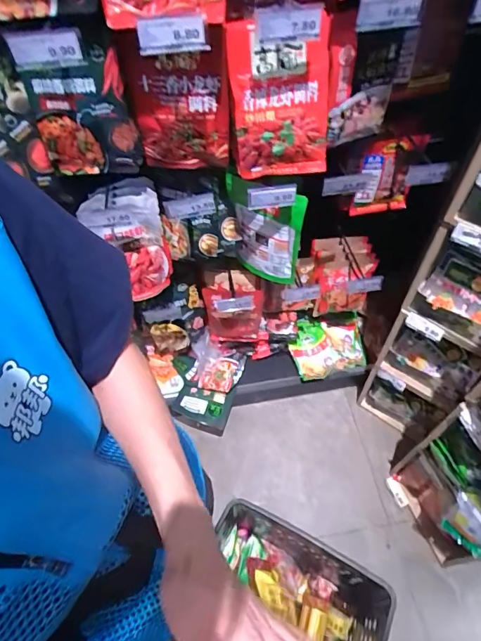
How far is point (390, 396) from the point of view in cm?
145.2

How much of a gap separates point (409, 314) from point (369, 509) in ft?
2.337

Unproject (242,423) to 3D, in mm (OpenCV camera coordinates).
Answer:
(7, 394, 1567)

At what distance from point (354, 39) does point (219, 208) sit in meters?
0.472

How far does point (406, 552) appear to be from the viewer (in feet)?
4.162

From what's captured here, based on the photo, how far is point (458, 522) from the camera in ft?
3.319

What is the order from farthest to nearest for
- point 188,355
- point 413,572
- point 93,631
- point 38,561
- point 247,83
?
point 188,355
point 413,572
point 247,83
point 93,631
point 38,561

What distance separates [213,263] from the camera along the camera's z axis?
4.045 ft

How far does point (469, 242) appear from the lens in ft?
2.702

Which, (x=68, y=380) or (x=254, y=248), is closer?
(x=68, y=380)

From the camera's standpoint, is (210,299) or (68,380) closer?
(68,380)

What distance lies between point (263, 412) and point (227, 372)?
278 millimetres

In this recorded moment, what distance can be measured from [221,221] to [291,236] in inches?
8.11

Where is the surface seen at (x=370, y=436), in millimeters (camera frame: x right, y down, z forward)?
(473, 424, 1493)

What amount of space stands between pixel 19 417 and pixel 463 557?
4.469 feet

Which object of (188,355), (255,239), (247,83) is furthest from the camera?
(188,355)

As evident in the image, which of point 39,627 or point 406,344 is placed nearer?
point 39,627

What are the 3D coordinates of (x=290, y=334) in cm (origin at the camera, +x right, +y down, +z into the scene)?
(17.9, 4.9, 147.5)

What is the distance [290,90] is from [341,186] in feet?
0.734

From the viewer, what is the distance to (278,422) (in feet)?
5.126

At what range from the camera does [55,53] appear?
60.5cm

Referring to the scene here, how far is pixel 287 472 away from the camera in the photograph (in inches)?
58.11

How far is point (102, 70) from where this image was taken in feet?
2.380
